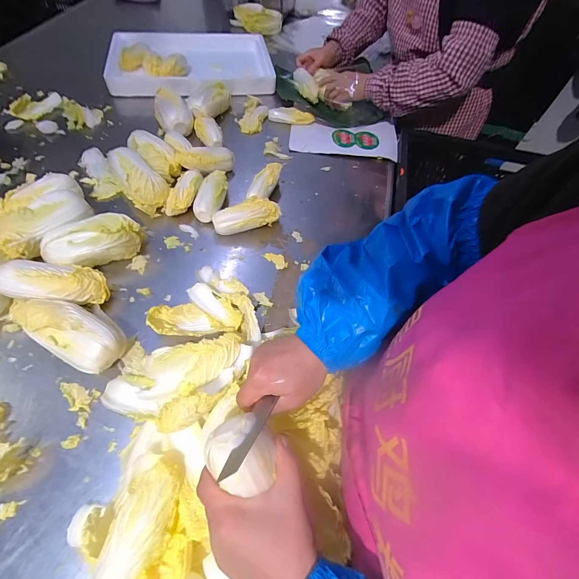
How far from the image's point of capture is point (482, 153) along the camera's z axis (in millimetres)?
815

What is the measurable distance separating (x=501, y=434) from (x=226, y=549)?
9.00 inches

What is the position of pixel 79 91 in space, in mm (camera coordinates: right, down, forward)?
(-629, -592, 921)

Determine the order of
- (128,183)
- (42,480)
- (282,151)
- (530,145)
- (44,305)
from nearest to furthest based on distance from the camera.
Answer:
(42,480) → (44,305) → (128,183) → (282,151) → (530,145)

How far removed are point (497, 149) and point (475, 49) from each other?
0.941ft

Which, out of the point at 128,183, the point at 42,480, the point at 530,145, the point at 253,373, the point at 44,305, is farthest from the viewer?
the point at 530,145

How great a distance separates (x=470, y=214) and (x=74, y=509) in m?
0.565

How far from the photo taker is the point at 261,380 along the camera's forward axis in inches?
12.28

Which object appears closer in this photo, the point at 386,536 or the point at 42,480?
the point at 386,536

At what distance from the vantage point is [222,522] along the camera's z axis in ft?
0.815

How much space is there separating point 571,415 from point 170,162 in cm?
69.2

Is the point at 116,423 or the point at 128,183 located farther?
the point at 128,183

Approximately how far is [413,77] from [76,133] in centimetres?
79.1

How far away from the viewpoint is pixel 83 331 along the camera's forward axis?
1.407ft

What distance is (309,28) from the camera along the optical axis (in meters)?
1.062

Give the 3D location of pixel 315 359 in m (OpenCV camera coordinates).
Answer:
(0.028, 0.074, 0.325)

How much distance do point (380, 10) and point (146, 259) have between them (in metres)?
0.935

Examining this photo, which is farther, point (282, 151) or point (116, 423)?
point (282, 151)

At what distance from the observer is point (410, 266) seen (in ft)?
1.034

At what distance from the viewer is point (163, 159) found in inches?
24.61

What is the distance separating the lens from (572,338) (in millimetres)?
129

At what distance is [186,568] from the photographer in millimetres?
323

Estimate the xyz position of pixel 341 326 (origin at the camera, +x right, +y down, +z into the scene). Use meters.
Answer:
(0.054, 0.039, 0.321)
